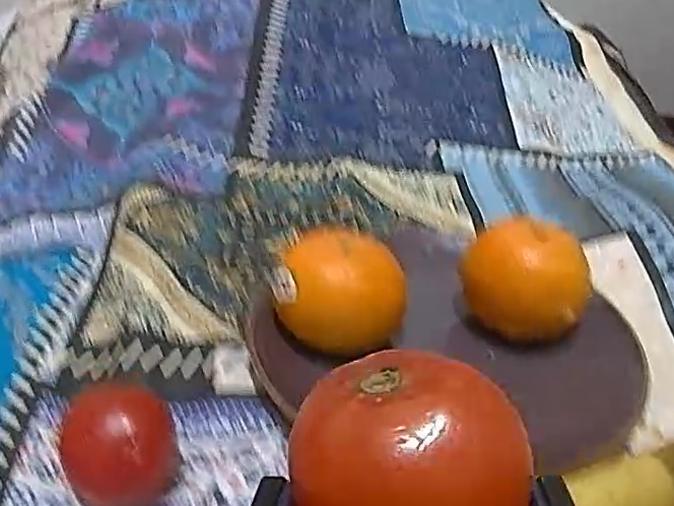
Query: Turning the picture 90 degrees anticlockwise into portrait, which half would hold the patchwork cloth @ [56, 222], the bottom or top?
Result: bottom
Query: Which one, the small orange @ [524, 272] or the large red tomato @ [411, 456], is not the leftmost of the two?
Result: the small orange
Query: Scanning the photo bottom row first and moving up, which gets encountered earlier, the large red tomato @ [411, 456] or the small orange @ [524, 272]?
Result: the large red tomato
Query: A time-of-flight sensor at the camera times light round trips. Which gives the longer round trip: the large red tomato @ [411, 456] or the small orange @ [524, 272]?
Result: the small orange
Query: Towing the large red tomato @ [411, 456] and the small orange @ [524, 272] away from the lens together, is the large red tomato @ [411, 456] the trailing one?
Result: yes
Query: The arm sets a ruler down so it separates the large red tomato @ [411, 456] from the small orange @ [524, 272]. Which side of the ruler is the large red tomato @ [411, 456] on in the image, right or left?
Result: left
